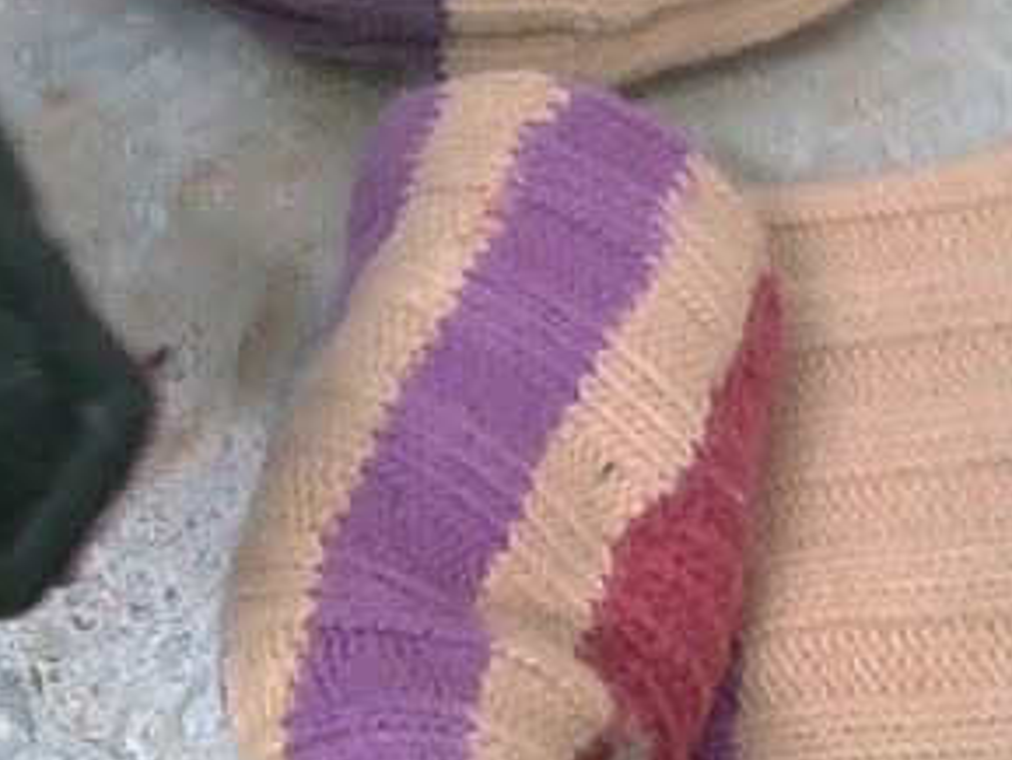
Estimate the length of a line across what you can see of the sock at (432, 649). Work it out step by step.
Real span: about 3.3 cm
Edge pixels: (235, 584), (697, 736)
Span in pixels = sqrt((697 - 235)^2 + (736 - 584)^2) = 486 px
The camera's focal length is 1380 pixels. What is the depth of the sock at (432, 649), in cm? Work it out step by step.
Distance from the camera = focal length * real span / span in pixels = 1380 * 3.3 / 486 = 9.4 cm
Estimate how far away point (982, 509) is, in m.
0.106
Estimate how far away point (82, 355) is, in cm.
7.3
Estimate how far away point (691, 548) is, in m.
0.095
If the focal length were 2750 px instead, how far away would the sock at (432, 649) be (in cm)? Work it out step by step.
Distance from the camera = focal length * real span / span in pixels = 2750 * 3.3 / 486 = 18.7 cm
